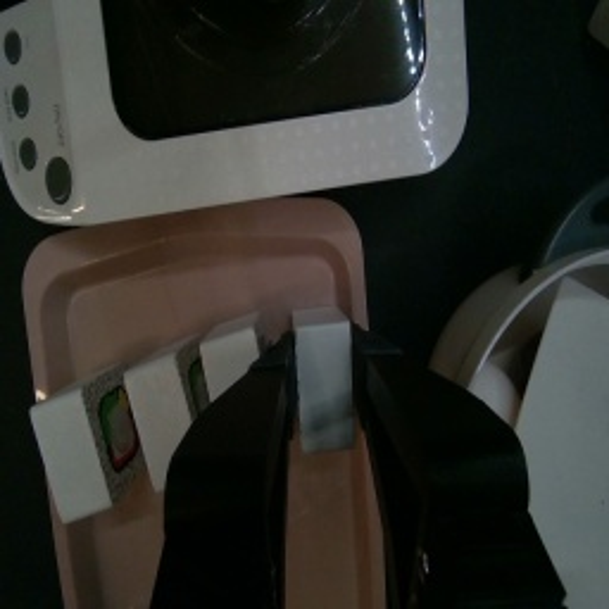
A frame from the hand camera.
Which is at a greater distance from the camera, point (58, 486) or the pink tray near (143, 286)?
Probably the pink tray near (143, 286).
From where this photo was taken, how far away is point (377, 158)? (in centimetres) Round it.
I'd estimate 14 centimetres.
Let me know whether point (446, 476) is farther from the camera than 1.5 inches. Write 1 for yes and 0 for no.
1
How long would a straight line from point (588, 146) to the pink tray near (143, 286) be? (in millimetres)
My estimate is 219 millimetres.
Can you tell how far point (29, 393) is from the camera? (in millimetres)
184 millimetres from the camera.
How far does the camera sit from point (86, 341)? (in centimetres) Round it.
Maybe 18 centimetres.
